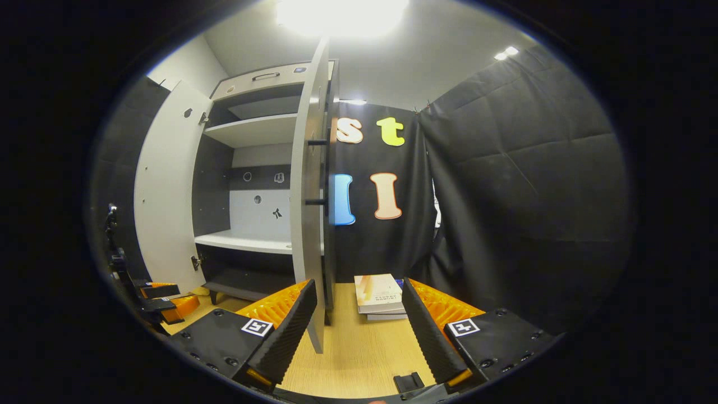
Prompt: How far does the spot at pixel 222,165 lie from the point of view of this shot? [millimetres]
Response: It's 573 millimetres away.

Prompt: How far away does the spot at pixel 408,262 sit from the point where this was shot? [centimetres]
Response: Estimated at 102.2 centimetres.

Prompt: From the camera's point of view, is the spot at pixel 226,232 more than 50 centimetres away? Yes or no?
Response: Yes.

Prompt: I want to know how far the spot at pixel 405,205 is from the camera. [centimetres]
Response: Roughly 105.6 centimetres from the viewpoint.

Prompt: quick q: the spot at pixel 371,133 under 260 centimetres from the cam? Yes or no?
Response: Yes.

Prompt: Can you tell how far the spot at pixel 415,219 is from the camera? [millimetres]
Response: Estimated at 1053 millimetres.

